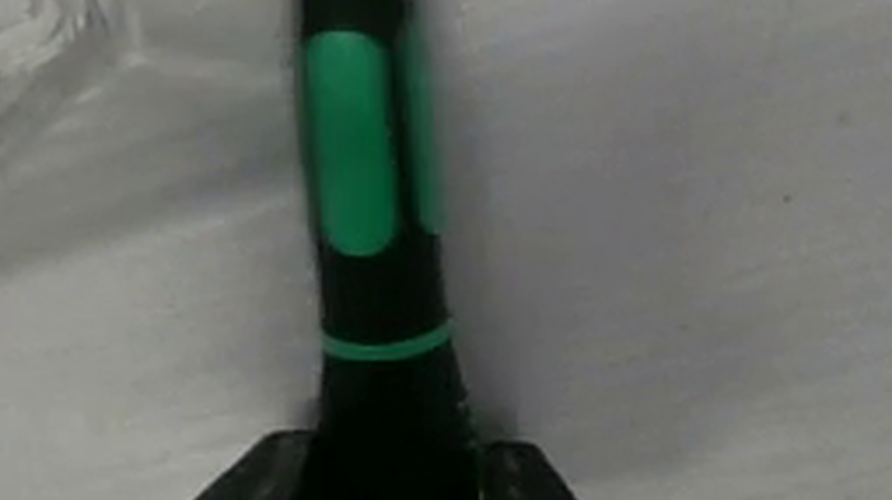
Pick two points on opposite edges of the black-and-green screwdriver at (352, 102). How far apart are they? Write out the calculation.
True size ≈ 1.2 cm
Endpoints: (299, 107), (432, 97)
Apparent size = √((432 − 299)² + (107 − 97)²) = 133 px
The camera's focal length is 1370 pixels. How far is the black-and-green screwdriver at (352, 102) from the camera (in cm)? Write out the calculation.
Distance = focal length × true size / apparent size = 1370 × 1.2 / 133 = 12.4 cm
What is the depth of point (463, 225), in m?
0.137
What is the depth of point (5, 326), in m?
0.146
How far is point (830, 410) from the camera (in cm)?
14.4
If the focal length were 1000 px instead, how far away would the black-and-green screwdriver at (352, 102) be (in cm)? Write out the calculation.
Distance = focal length × true size / apparent size = 1000 × 1.2 / 133 = 9.0 cm
